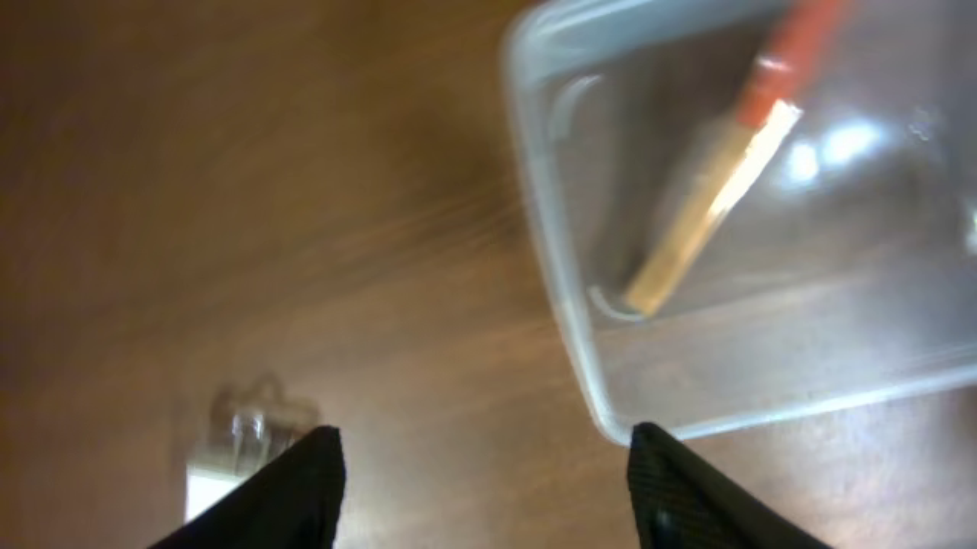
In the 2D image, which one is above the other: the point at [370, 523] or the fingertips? the fingertips
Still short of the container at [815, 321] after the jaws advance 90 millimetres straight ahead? yes
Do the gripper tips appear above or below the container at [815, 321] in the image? below
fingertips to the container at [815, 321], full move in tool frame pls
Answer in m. 0.201 metres right / 0.086 metres down / 0.190 metres forward
